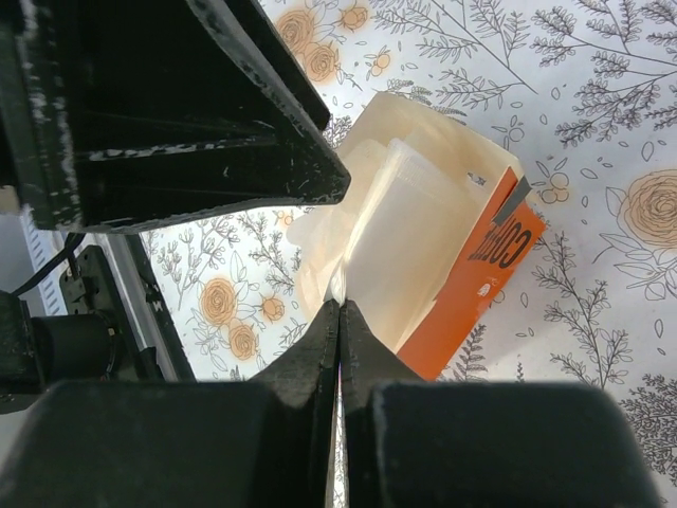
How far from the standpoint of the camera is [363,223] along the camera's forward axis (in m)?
0.131

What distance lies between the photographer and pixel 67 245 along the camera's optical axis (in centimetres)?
41.3

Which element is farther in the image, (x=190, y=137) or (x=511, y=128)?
(x=511, y=128)

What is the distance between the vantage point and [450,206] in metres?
0.135

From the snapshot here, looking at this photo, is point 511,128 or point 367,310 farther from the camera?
point 511,128

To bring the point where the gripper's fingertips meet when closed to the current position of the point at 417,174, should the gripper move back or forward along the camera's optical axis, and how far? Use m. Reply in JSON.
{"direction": "back", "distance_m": 0.023}

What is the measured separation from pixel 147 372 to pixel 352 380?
35.7 cm

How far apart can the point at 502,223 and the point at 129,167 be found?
12.7cm

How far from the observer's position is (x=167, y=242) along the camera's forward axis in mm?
374

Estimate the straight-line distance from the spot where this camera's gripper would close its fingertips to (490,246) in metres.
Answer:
0.068

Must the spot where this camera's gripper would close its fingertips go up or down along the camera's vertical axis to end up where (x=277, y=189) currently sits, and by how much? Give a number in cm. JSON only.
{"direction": "up", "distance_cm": 4.1}

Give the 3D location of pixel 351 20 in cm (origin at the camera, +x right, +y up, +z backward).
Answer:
(0.7, 17.3, -29.8)

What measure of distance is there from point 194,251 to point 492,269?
0.258 meters

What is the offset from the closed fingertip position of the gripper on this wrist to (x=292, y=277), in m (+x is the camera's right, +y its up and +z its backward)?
(-0.035, 0.005, -0.158)

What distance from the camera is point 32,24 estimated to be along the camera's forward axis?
0.068 metres

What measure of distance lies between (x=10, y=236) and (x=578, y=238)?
0.611 meters

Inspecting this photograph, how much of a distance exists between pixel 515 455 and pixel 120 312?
426mm

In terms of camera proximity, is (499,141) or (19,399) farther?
(19,399)

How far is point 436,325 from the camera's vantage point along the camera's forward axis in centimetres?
18.0

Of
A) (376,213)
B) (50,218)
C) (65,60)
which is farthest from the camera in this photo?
(376,213)

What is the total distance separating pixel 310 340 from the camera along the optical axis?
0.104 m

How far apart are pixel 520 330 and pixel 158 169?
0.203m

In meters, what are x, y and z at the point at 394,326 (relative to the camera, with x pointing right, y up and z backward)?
(0.019, -0.026, -0.157)

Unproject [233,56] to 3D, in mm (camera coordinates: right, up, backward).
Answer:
(-24, 44, -90)

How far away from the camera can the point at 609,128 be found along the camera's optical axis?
218mm

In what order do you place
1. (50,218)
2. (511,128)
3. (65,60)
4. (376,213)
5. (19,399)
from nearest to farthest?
(65,60) → (50,218) → (376,213) → (511,128) → (19,399)

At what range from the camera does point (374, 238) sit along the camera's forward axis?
0.438 feet
